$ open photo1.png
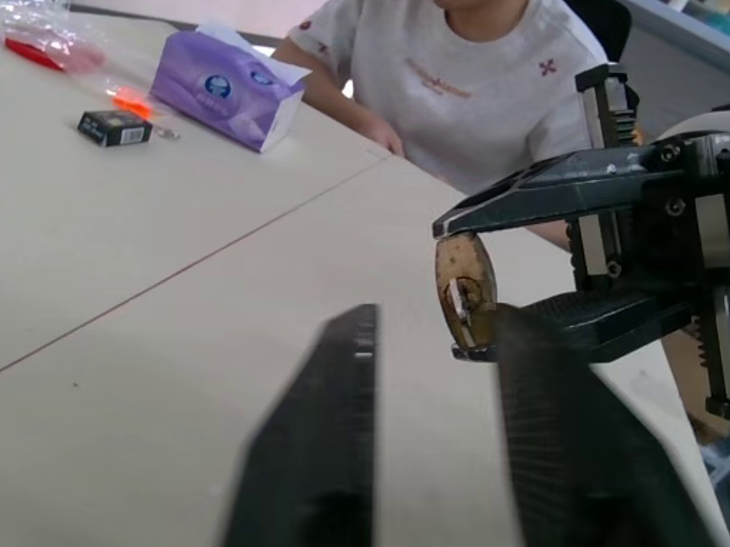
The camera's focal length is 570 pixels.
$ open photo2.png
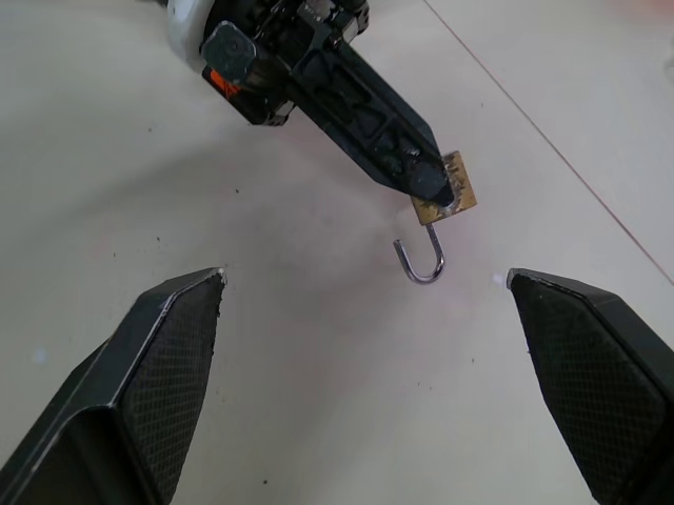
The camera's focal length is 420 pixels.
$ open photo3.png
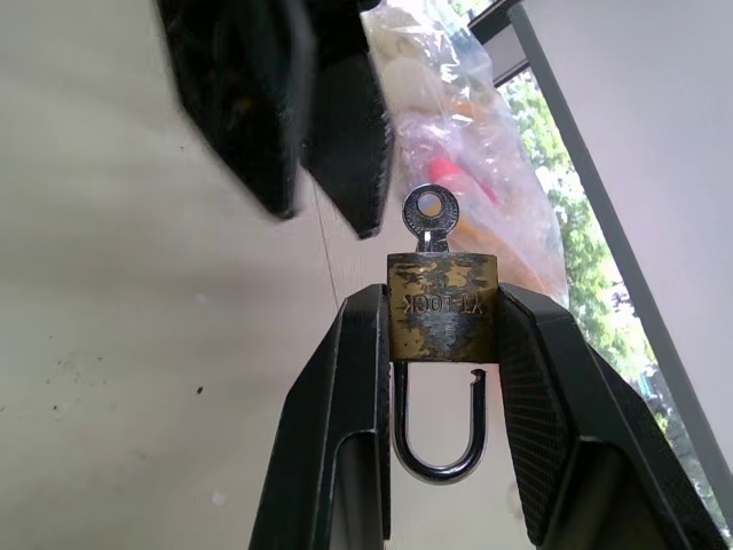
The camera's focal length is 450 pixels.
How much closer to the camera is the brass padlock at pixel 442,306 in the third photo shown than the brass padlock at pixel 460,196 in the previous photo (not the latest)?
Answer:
0.072 meters
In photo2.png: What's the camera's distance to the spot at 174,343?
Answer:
~0.072 meters
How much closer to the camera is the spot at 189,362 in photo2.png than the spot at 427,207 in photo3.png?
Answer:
0.038 meters
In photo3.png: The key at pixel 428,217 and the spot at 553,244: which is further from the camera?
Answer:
the spot at 553,244
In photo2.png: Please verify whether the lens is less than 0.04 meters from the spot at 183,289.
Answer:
no
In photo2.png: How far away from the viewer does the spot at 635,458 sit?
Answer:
~0.061 meters
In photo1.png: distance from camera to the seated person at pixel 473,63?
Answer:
~0.860 meters
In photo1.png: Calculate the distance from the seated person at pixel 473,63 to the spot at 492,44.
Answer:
~0.038 meters
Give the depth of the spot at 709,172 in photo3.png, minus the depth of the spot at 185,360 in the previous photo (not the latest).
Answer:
0.485 meters
